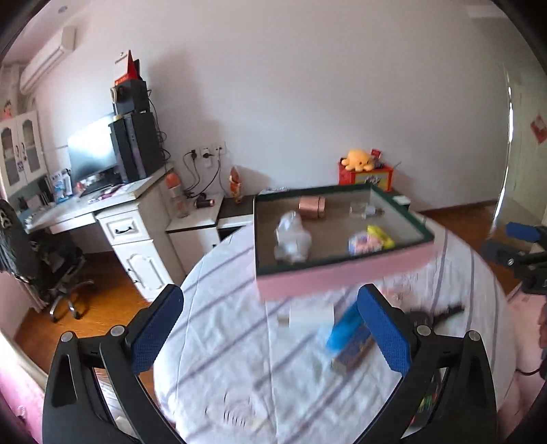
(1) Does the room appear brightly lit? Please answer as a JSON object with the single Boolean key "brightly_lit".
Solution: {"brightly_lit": true}
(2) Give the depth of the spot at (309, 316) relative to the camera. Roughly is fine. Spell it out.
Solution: twenty-one centimetres
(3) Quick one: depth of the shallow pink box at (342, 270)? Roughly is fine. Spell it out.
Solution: twenty-six centimetres
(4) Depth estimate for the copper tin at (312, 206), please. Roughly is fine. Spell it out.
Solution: forty-one centimetres
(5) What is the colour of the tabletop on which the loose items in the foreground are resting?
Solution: The loose items are resting on a predominantly white tabletop.
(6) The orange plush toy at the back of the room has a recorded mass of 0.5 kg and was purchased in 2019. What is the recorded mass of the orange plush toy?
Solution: The recorded mass of the orange plush toy is 0.5 kg.
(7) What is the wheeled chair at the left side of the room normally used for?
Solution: It is normally used for sitting, typically while working at a desk.
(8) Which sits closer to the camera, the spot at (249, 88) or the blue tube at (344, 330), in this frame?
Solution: the blue tube at (344, 330)
